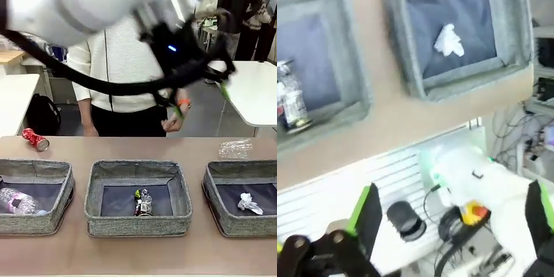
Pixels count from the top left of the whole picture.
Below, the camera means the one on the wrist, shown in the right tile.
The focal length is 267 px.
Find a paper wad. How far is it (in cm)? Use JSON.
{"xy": [449, 39], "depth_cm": 50.3}
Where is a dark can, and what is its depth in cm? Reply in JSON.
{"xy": [285, 94], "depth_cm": 35.9}
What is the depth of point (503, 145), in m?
2.05
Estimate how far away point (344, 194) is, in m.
0.66
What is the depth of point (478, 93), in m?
0.61
